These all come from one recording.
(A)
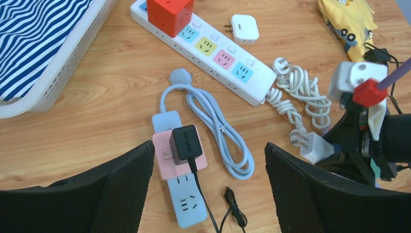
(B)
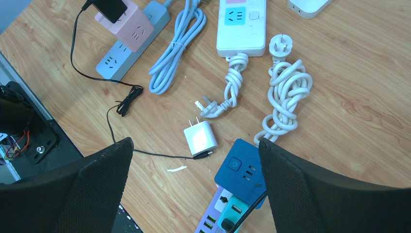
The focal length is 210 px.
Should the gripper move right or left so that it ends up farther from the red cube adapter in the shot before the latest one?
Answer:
left
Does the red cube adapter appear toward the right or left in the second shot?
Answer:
left
